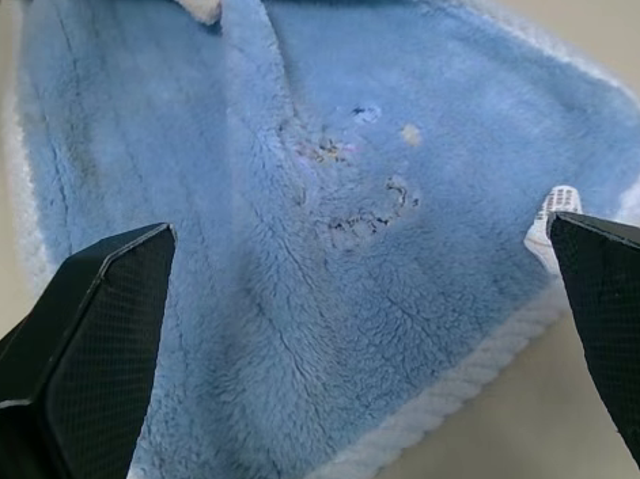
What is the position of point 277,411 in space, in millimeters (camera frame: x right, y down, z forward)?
(-9, 36, 112)

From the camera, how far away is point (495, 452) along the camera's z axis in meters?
0.114

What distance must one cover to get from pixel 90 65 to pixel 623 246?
0.550 feet

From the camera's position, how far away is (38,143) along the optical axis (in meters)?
0.153

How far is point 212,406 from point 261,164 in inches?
2.72

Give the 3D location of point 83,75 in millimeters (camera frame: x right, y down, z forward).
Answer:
(-79, -55, 173)

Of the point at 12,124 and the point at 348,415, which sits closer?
the point at 348,415

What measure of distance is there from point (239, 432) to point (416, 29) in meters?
0.162

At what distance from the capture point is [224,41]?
18.7cm

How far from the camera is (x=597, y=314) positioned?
0.290ft

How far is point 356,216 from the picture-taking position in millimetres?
146

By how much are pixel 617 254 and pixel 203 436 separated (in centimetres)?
8.3

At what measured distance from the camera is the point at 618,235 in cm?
8.3

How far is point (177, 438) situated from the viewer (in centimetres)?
10.9

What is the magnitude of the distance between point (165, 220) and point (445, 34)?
0.434ft

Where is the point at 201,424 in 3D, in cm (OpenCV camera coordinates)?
(-2.4, 3.8, 11.1)

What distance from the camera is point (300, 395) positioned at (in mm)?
115

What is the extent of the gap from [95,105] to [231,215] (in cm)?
6.5

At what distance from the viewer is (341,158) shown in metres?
0.159

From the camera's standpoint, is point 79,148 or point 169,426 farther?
point 79,148
